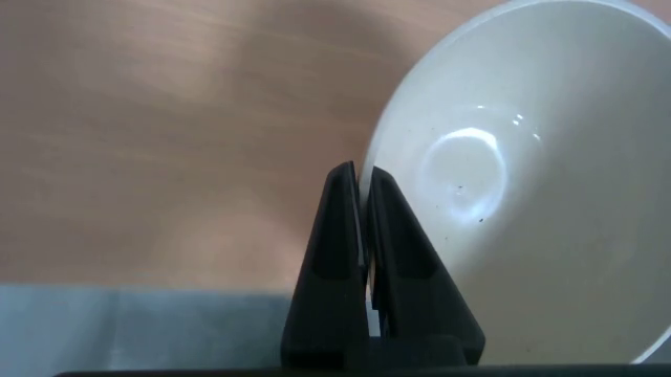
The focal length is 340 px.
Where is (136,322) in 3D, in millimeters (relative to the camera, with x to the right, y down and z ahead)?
(-451, 294, 771)

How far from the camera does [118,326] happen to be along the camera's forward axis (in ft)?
2.488

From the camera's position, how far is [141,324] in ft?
2.534

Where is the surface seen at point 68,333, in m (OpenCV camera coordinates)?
(-0.435, 0.230, 0.552)

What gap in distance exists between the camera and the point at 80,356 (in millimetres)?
611

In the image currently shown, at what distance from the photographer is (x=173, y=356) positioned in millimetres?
787

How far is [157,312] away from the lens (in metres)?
0.786

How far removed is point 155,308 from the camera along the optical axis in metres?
0.785

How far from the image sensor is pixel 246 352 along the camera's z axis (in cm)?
83.7

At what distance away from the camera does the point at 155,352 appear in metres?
0.776

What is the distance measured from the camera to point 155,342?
778mm
